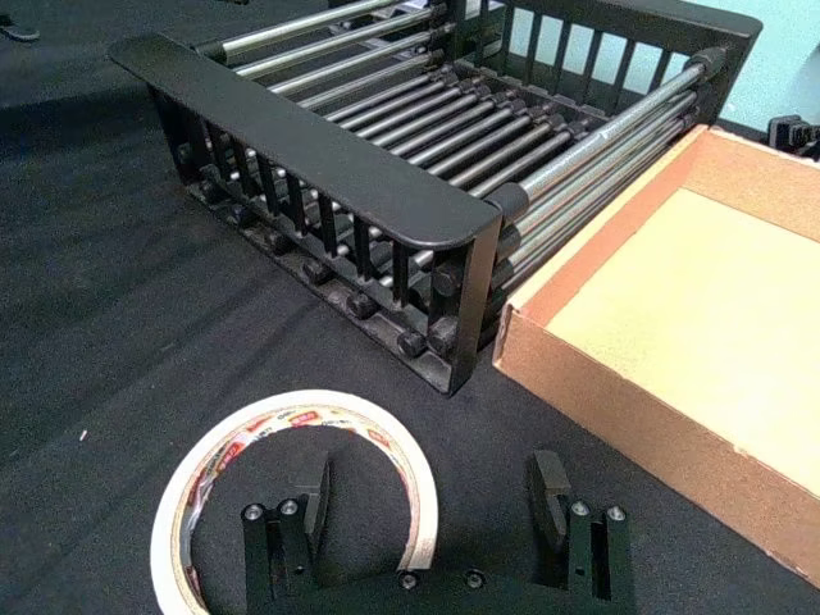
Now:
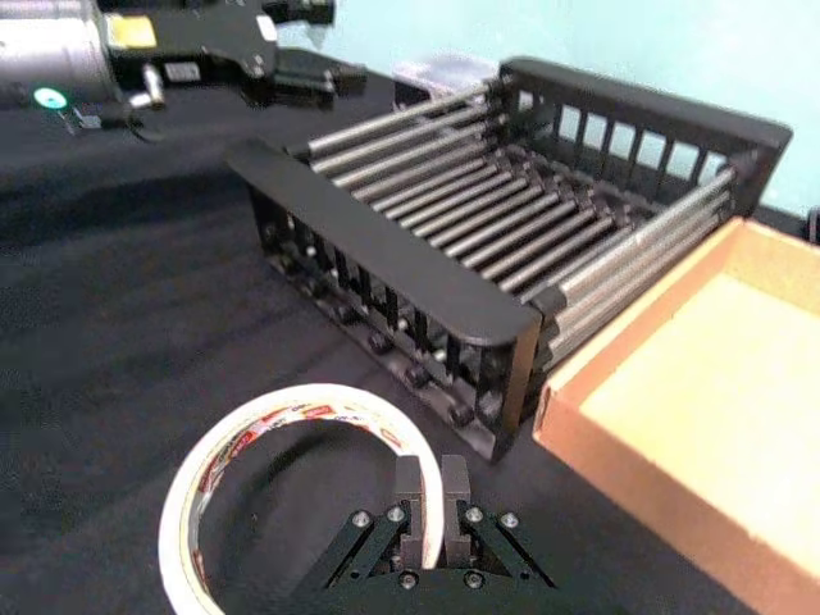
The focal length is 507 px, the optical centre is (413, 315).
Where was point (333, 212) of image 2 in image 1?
[250, 108]
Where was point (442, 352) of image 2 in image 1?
[389, 278]
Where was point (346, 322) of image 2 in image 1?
[278, 251]
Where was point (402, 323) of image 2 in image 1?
[342, 249]
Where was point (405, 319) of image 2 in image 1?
[345, 245]
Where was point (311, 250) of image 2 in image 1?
[235, 174]
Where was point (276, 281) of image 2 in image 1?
[196, 211]
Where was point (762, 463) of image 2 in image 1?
[734, 377]
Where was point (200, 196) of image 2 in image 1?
[103, 121]
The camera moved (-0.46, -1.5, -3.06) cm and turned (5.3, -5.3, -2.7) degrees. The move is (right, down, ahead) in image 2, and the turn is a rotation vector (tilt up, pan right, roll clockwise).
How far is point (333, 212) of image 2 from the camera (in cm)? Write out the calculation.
Match in image 1: (250, 108)
Lens distortion: small
Without the rotation = (250, 108) rotated by (-5.3, 5.3, 2.7) degrees = (313, 159)
Disparity in y = 159 - 212 = -53 px
Pixels from centre = 159 - 315 = -156 px
Depth = (focal length * move down - pixels from centre * move ahead) / disparity = (507 * (-1.5) - (-156) * (-3.06)) / (-53) = (-760.5 - 477.36) / (-53) = -1237.86 / (-53) = 23.4 cm
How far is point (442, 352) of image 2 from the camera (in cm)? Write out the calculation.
Match in image 1: (389, 278)
Lens distortion: small
Without the rotation = (389, 278) rotated by (-5.3, 5.3, 2.7) degrees = (437, 325)
Disparity in y = 325 - 352 = -27 px
Pixels from centre = 325 - 315 = 10 px
Depth = (focal length * move down - pixels from centre * move ahead) / disparity = (507 * (-1.5) - 10 * (-3.06)) / (-27) = (-760.5 - (-30.6)) / (-27) = -729.9 / (-27) = 27.0 cm
